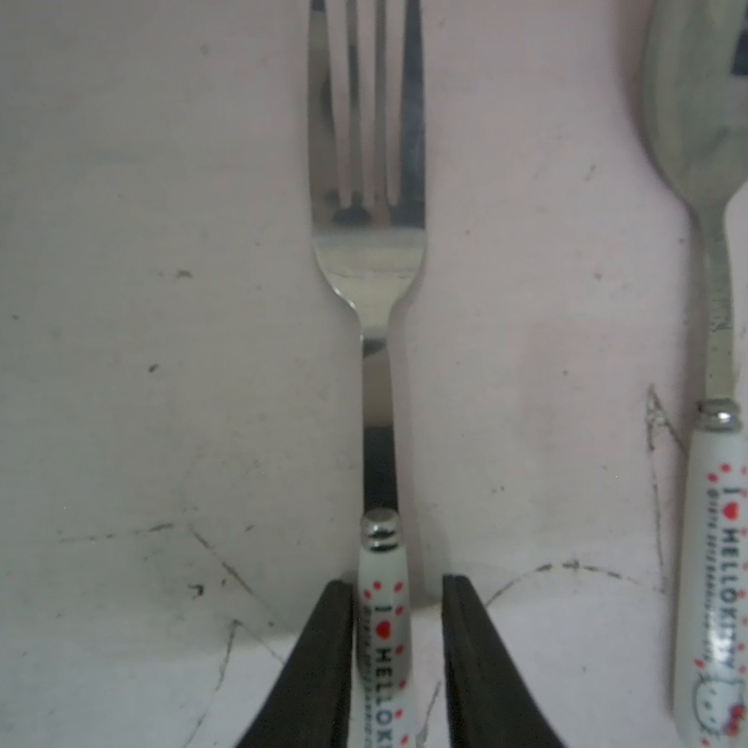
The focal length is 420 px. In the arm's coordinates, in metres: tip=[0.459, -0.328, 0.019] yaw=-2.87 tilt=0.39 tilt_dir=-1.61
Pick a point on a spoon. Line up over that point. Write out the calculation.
Spoon: at (727, 50)
Where the gripper would land: (400, 602)
Offset right in the image ≈ 0.060 m
Offset up in the image ≈ 0.106 m
Image right, in the arm's axes = (cos(yaw), sin(yaw)) = (cos(-2.87), sin(-2.87)) = (-0.963, -0.268)
Image up, in the arm's axes = (-sin(yaw), cos(yaw)) = (0.268, -0.963)
Move = offset right · image right + offset up · image up = 0.060 · (-0.963, -0.268) + 0.106 · (0.268, -0.963) = (-0.029, -0.118) m
New position = tip + move = (0.459, -0.328) + (-0.029, -0.118) = (0.430, -0.446) m
Distance to move = √((-0.029)² + (-0.118)²) = 0.122 m
Lined up before moving (within 0.02 m)? 0.122 ≥ 0.02, so no
